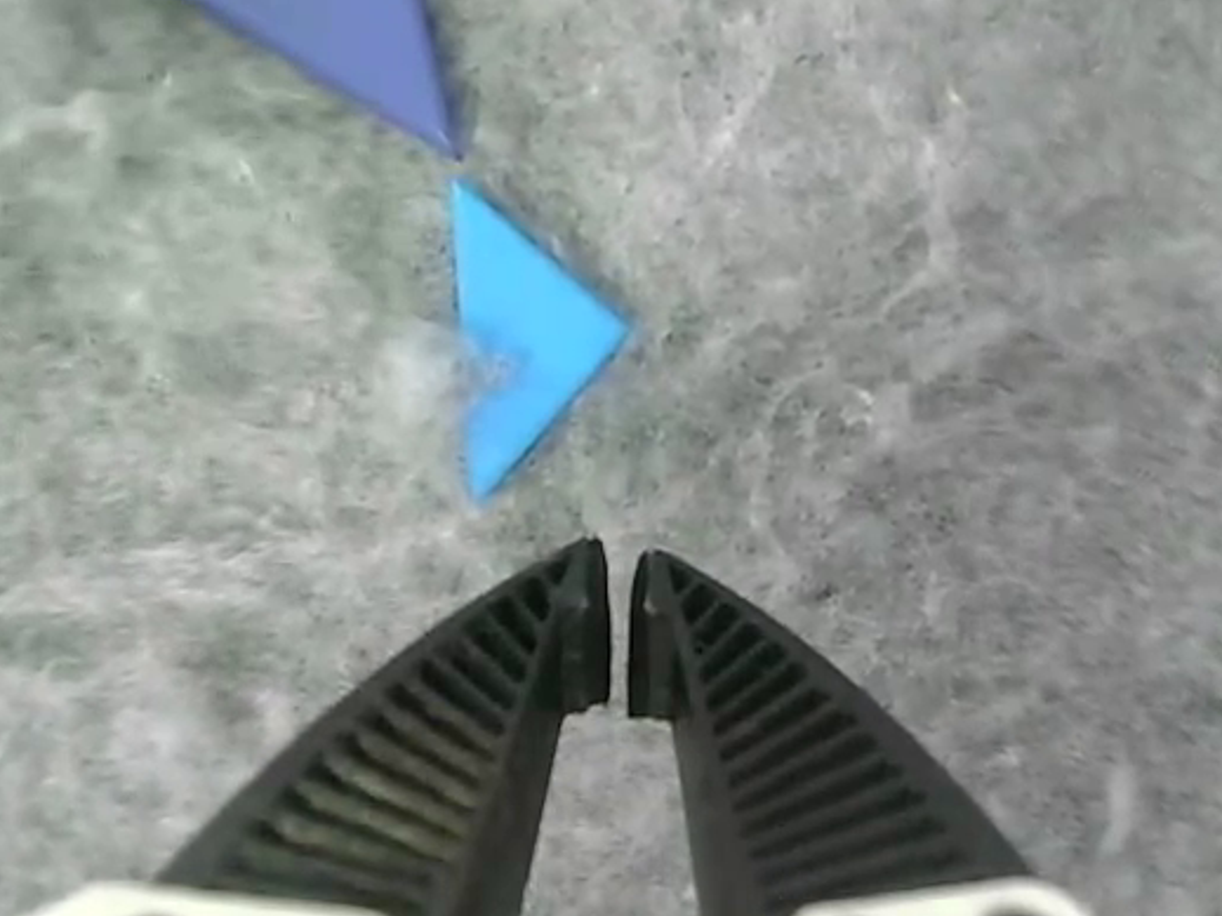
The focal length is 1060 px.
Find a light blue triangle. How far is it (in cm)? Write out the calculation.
Pixel: (521, 342)
Edge pixels: (466, 340), (626, 331)
Apparent size = √((626 - 466)² + (340 - 331)²) = 160 px
Physical size ≈ 2.4 cm
Depth = focal length × physical size / apparent size = 1060 × 2.4 / 160 = 15.9 cm
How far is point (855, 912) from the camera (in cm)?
7.4
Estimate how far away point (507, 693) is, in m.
0.107
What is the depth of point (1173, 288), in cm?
16.4
